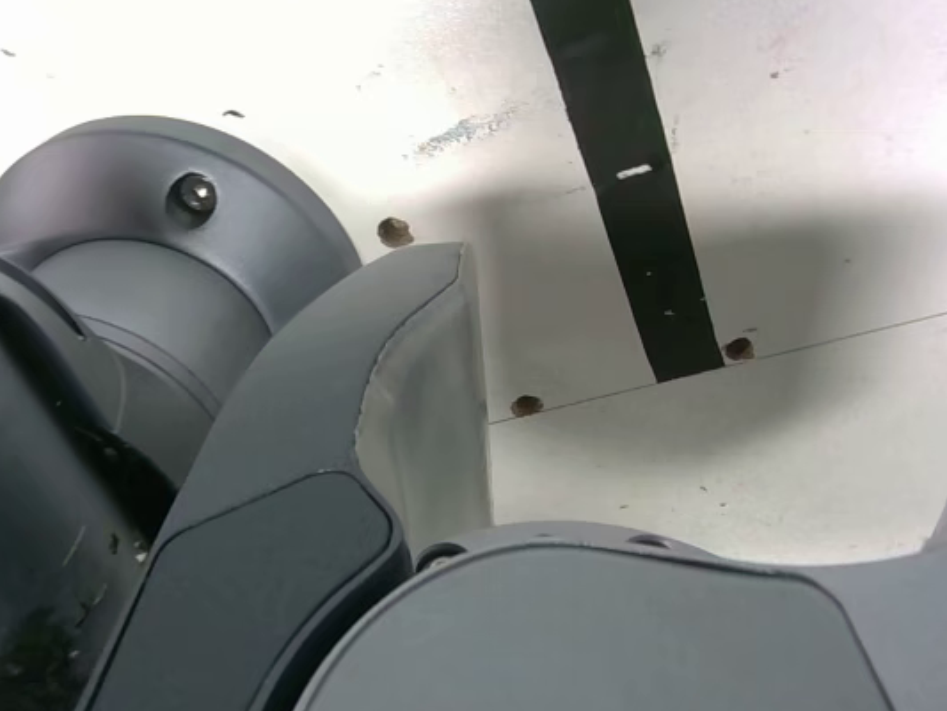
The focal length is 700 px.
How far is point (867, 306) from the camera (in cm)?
18.9
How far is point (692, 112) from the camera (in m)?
0.16
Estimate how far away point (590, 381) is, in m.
0.21
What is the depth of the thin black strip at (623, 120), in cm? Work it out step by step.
Physical size ≈ 2.0 cm
Edges: (576, 137), (658, 109)
Apparent size = sqrt((658 - 576)^2 + (137 - 109)^2) = 87 px
Depth = focal length * physical size / apparent size = 700 * 2.0 / 87 = 16.1 cm
